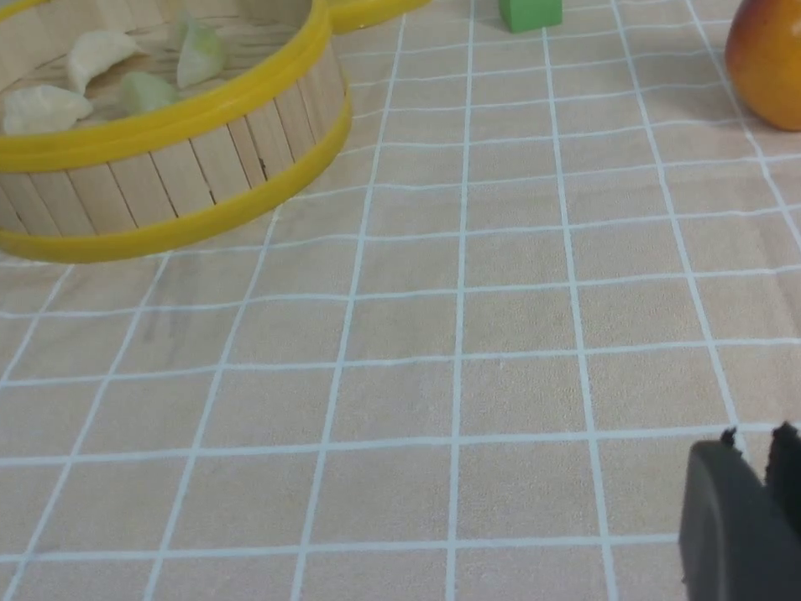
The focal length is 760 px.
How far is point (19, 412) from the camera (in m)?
0.315
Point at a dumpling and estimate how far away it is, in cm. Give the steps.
Pixel: (46, 108)
Edges: (5, 111), (92, 106)
Apparent span = √((92 − 5)² + (111 − 106)²) = 87 px
True span ≈ 4.5 cm
Depth = focal length × true span / apparent span = 760 × 4.5 / 87 = 39.3 cm
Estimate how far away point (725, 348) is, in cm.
29.3
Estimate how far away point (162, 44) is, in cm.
49.8
